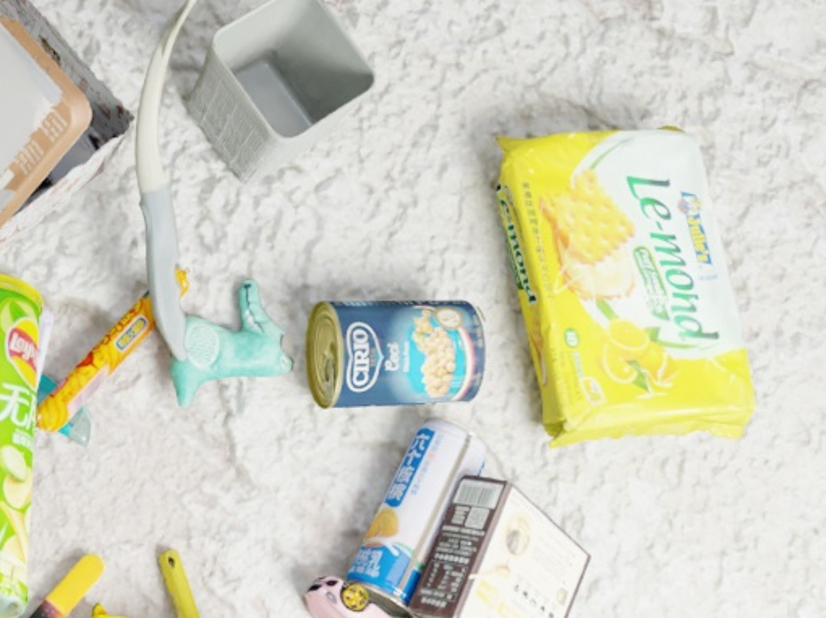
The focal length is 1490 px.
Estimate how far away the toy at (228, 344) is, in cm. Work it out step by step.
Opposite edges: (170, 369), (283, 331)
Actual size ≈ 8.3 cm
Size in pixels = sqrt((283 - 170)^2 + (369 - 331)^2) = 119 px
Distance from the camera = focal length * actual size / size in pixels = 1490 * 8.3 / 119 = 103.9 cm
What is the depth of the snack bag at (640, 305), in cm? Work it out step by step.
Opposite edges: (595, 130), (660, 433)
Actual size ≈ 22.9 cm
Size in pixels = sqrt((660 - 595)^2 + (433 - 130)^2) = 310 px
Distance from the camera = focal length * actual size / size in pixels = 1490 * 22.9 / 310 = 110.1 cm
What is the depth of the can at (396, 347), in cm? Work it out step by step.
Opposite edges: (306, 354), (484, 353)
Actual size ≈ 12.4 cm
Size in pixels = sqrt((484 - 306)^2 + (354 - 353)^2) = 178 px
Distance from the camera = focal length * actual size / size in pixels = 1490 * 12.4 / 178 = 103.8 cm
